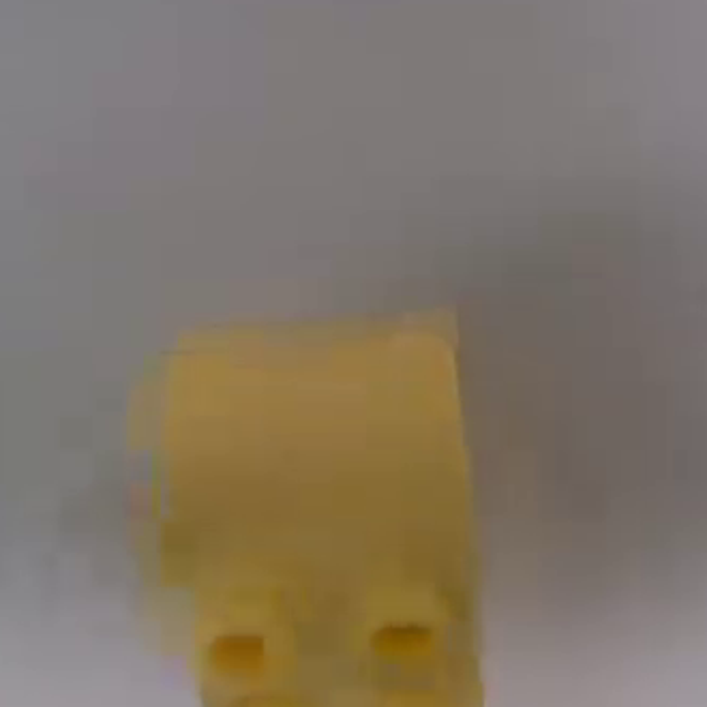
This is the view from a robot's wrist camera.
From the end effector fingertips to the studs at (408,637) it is 0.6 centimetres.
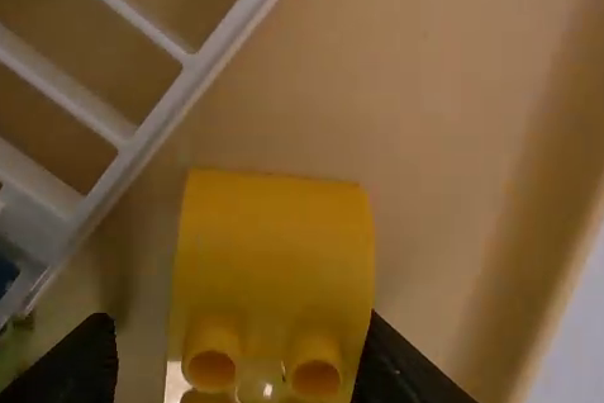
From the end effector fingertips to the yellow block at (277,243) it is 2.9 centimetres.
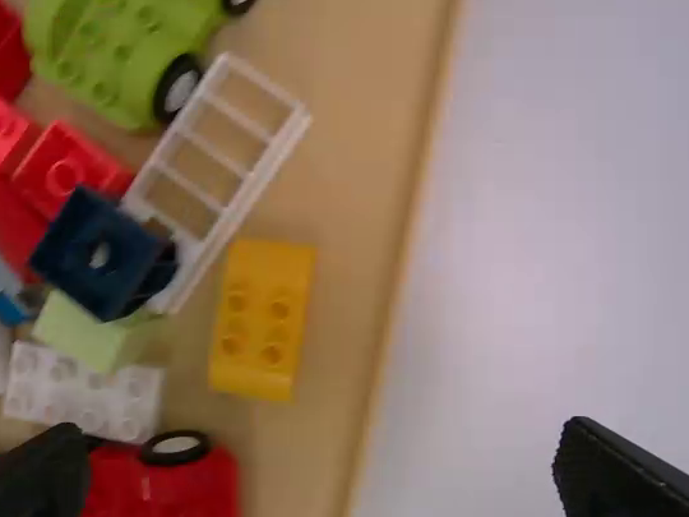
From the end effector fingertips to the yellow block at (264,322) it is 9.4 centimetres.
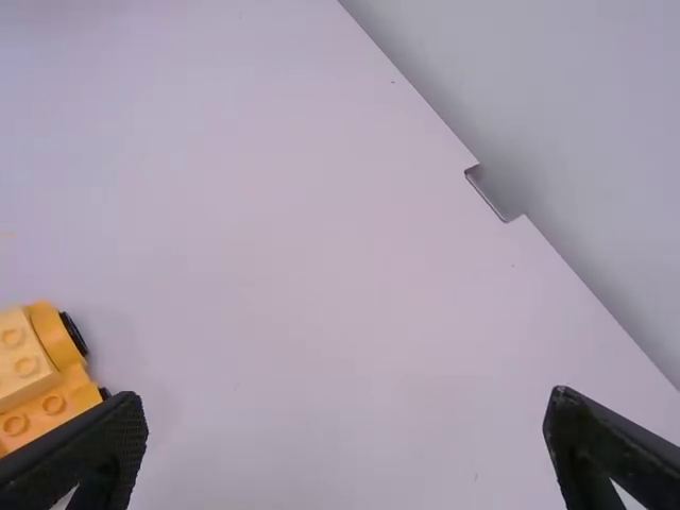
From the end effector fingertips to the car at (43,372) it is 17.0 centimetres.
